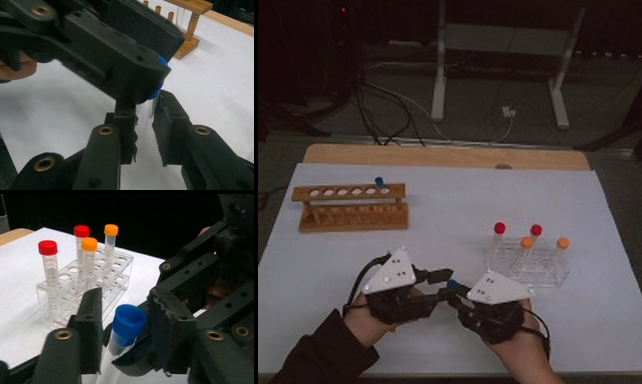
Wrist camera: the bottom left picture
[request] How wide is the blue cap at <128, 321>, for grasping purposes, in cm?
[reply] Something like 1.5 centimeters.
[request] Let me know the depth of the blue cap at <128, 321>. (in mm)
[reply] Somewhere near 96 millimeters.
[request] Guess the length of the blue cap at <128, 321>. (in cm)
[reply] Probably 2.2 centimeters.
